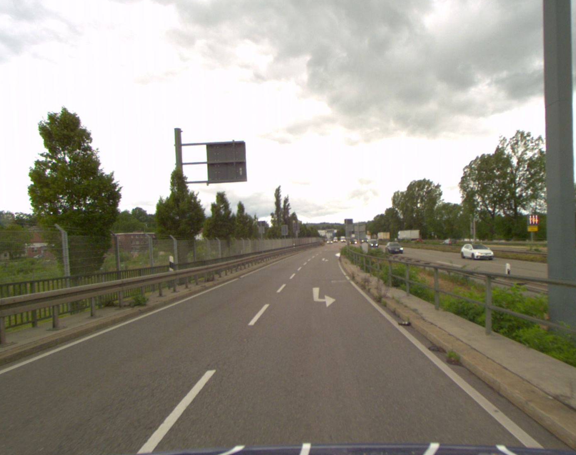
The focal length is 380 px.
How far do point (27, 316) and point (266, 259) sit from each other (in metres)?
28.8

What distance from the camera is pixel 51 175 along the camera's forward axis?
36.5 feet

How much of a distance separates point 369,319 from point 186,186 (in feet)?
43.8

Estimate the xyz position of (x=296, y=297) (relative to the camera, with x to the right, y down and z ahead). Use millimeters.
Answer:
(323, 2481, 13027)

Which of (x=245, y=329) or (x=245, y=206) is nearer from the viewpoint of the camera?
(x=245, y=329)

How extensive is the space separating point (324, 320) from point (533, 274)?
19.7 metres

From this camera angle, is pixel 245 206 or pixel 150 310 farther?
pixel 245 206

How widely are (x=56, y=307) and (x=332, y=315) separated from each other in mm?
6237

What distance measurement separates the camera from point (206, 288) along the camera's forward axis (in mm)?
16274

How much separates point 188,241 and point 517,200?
77.0 m

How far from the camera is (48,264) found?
9.16 meters

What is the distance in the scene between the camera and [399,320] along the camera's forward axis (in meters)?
8.21

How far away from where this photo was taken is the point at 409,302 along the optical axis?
415 inches

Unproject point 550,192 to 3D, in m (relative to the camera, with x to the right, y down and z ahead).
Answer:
(4.52, -0.59, 6.34)

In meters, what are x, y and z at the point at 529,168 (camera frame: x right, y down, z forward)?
(48.34, -11.70, 74.39)

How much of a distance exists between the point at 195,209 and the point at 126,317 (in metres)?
10.1

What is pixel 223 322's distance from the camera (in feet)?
30.4

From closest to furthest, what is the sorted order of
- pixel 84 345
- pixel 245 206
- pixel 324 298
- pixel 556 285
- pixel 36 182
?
pixel 556 285, pixel 84 345, pixel 36 182, pixel 324 298, pixel 245 206

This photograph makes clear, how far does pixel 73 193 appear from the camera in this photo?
10592 millimetres

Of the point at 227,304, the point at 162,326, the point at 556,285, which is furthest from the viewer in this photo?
the point at 227,304

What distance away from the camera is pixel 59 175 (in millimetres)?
10505

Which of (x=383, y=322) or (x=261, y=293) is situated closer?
(x=383, y=322)

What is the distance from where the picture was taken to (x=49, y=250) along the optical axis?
1065 cm
